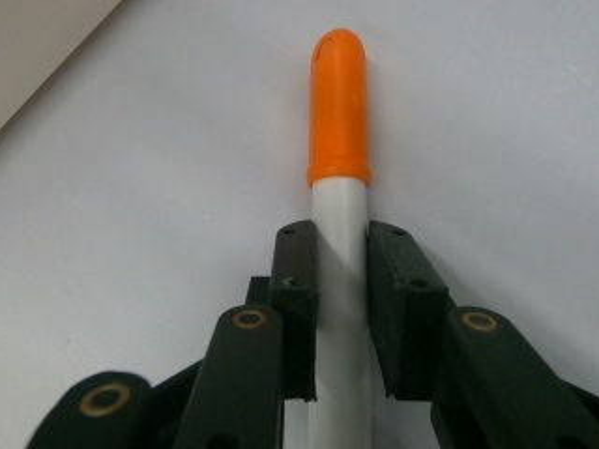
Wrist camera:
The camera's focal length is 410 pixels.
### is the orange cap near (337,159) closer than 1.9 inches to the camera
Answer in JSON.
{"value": false}

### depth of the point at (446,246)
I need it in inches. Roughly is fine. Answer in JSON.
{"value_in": 5}

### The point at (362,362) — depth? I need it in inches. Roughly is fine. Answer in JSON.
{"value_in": 3}

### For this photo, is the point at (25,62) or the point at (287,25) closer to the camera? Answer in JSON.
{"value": "point at (25,62)"}

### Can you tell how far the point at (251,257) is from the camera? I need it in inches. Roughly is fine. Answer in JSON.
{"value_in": 5}

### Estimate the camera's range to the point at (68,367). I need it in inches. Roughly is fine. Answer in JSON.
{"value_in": 4}

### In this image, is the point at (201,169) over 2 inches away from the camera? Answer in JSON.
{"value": true}

